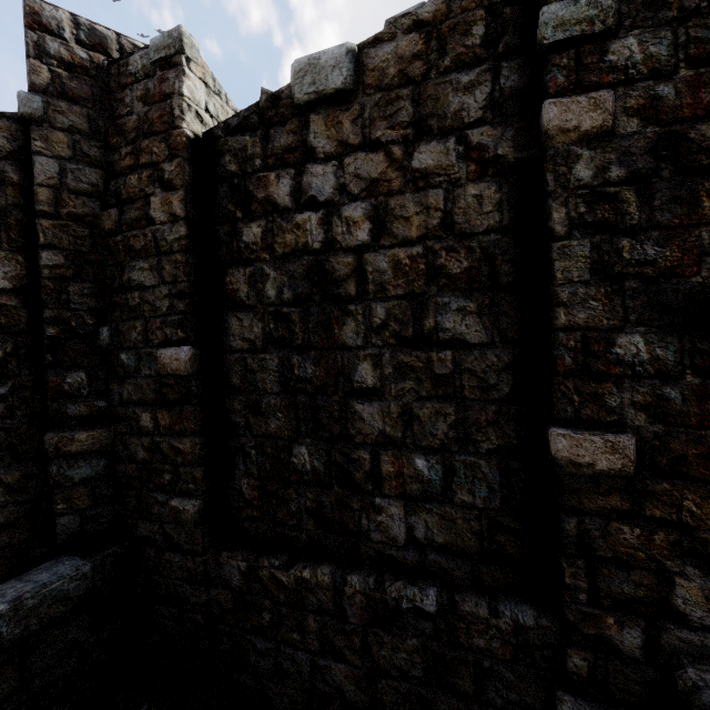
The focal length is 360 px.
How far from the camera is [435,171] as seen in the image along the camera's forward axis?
10.3 ft

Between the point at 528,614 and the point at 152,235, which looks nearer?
the point at 528,614

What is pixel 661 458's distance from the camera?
94.1 inches

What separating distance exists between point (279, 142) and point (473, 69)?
1930mm

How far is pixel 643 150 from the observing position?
2363 millimetres

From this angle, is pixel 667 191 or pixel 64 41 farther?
pixel 64 41

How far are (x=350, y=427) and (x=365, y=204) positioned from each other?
2.16 metres

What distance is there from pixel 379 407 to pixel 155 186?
3413mm

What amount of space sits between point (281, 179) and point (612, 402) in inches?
140

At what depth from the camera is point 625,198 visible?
7.89ft

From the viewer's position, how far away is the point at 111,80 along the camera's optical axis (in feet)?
13.6

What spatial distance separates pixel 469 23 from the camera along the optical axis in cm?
304

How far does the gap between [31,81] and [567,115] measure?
526 centimetres

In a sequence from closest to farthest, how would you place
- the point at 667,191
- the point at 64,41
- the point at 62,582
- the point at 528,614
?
1. the point at 667,191
2. the point at 528,614
3. the point at 62,582
4. the point at 64,41

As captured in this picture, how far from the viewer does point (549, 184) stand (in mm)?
2572

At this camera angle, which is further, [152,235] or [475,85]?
[152,235]

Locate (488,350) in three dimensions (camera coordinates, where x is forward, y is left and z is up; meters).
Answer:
(3.05, -1.15, 0.04)

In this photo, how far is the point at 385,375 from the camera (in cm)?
338

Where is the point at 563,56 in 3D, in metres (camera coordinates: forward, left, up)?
(2.51, -1.47, 2.12)

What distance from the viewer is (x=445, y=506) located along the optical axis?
3.23 m

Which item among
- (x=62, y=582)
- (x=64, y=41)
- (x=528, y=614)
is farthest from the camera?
(x=64, y=41)

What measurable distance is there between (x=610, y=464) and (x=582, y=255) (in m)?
1.45

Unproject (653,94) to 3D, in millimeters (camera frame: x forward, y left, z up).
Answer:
(2340, -1971, 1715)
